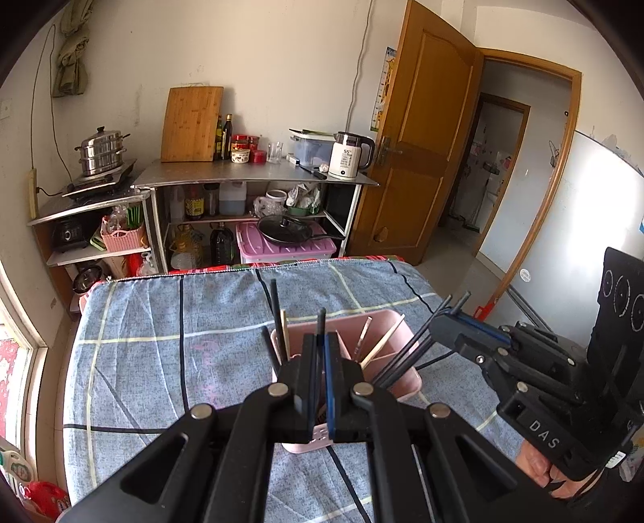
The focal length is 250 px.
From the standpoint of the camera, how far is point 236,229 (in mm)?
1478

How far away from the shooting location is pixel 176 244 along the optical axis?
1.221 m

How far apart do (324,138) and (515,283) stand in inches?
46.60

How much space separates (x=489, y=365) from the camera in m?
0.103

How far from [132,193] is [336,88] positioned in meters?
1.294

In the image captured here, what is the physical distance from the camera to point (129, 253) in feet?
2.977

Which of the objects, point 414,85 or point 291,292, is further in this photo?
point 414,85

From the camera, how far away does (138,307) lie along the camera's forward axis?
35.9 cm

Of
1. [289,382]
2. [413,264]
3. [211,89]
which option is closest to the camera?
[289,382]

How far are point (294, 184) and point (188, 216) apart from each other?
0.680 m

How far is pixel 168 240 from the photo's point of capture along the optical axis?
1.173m

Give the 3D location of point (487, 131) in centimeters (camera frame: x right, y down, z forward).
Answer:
(242.7, -209.0, 248.1)

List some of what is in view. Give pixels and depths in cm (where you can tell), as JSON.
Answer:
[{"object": "cutting board", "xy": [191, 123], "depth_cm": 100.7}, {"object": "black chopstick", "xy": [321, 318]}, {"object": "pink utensil holder", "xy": [397, 334]}, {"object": "kettle", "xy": [348, 155], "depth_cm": 109.5}, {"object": "steel shelf", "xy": [250, 177], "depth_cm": 99.8}, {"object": "blue checked cloth", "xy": [161, 346], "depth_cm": 31.9}]

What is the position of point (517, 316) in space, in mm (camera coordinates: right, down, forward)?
(867, 175, 809)

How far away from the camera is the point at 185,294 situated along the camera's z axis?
413 mm

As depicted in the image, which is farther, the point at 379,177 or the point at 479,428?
the point at 379,177

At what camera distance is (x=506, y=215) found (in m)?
2.115

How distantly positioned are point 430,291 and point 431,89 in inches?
52.12
